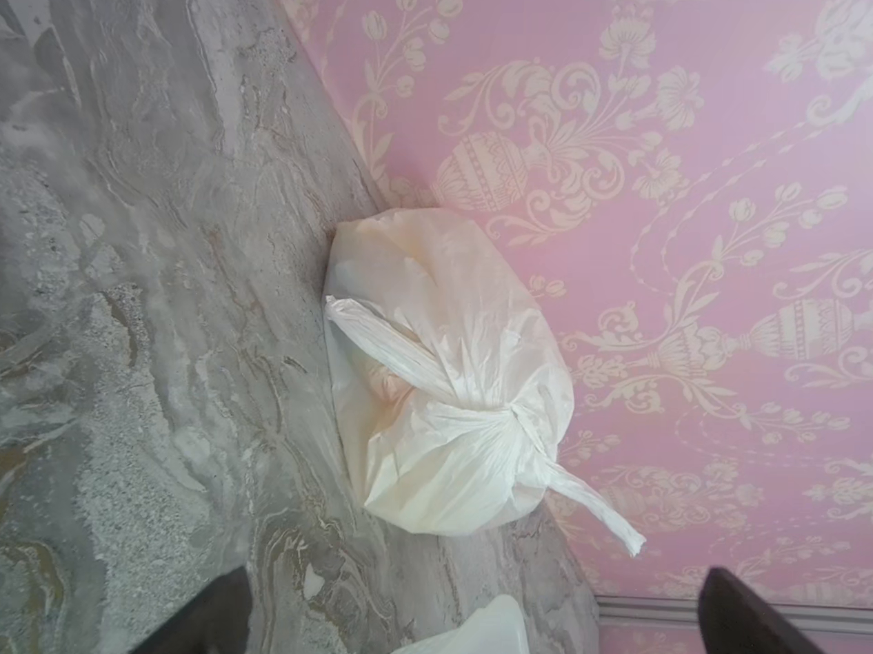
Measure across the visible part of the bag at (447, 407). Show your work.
Physical span ~ 18.8 cm
Edges: (345, 453), (561, 357)
Span in pixels = sqrt((561 - 345)**2 + (453 - 357)**2) = 236 px
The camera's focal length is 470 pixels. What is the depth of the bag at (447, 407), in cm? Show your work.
Depth = focal length * physical span / span in pixels = 470 * 18.8 / 236 = 37.4 cm
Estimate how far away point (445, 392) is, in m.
0.342
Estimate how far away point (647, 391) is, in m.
0.623
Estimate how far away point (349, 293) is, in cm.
37.1
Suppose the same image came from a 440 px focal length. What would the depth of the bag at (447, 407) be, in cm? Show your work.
Depth = focal length * physical span / span in pixels = 440 * 18.8 / 236 = 35.1 cm
